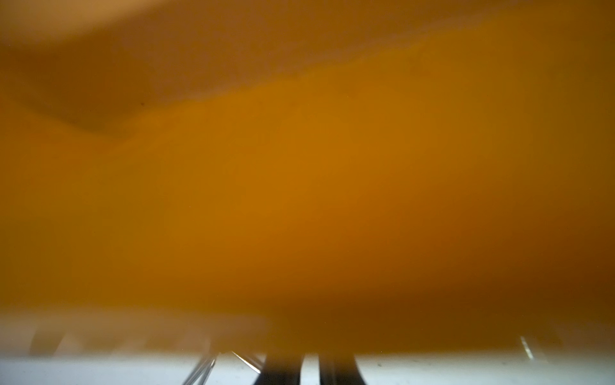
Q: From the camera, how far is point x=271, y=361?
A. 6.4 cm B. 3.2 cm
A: A.
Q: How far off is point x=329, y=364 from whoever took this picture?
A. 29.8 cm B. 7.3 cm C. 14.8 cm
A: B.
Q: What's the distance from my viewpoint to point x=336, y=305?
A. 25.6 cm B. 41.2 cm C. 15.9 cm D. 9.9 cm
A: D.
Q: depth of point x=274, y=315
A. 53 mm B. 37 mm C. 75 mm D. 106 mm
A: D.
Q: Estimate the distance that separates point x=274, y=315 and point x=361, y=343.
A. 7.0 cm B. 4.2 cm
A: B.
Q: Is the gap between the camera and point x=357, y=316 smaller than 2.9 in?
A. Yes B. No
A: B.
